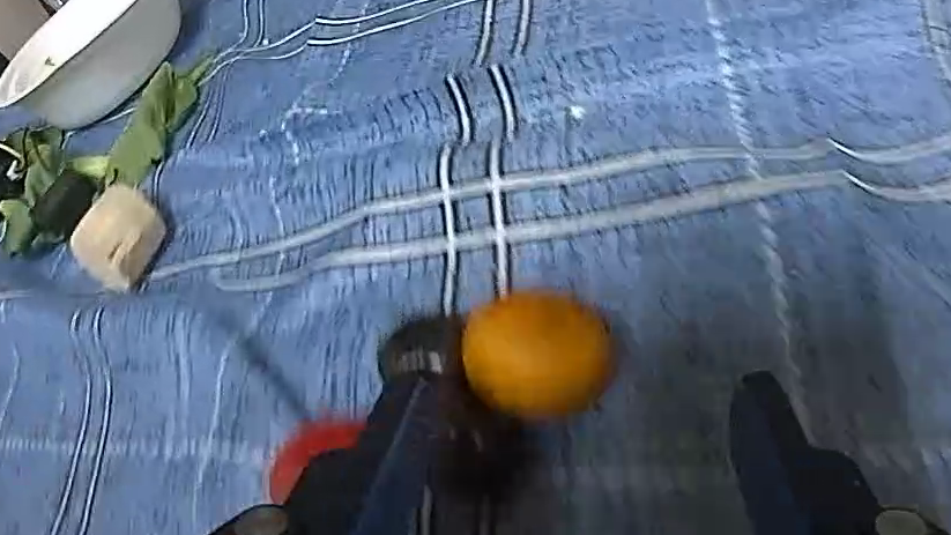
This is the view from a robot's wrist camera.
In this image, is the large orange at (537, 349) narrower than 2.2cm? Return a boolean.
False
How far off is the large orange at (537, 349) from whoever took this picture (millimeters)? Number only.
142
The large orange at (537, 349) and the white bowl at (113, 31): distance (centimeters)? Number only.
31.6
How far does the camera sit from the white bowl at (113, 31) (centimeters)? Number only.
31.1
